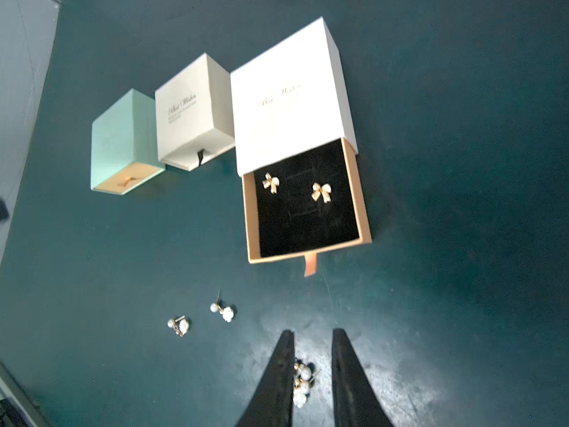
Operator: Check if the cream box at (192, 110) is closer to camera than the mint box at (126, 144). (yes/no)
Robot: yes
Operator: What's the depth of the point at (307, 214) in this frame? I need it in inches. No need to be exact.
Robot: 7in
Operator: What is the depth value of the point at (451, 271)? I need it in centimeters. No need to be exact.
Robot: 15cm
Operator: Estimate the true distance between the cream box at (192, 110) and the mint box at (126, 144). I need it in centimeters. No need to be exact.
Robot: 11cm
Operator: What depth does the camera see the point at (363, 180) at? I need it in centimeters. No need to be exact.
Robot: 19cm
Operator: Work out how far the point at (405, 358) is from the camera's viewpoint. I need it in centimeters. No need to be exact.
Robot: 16cm
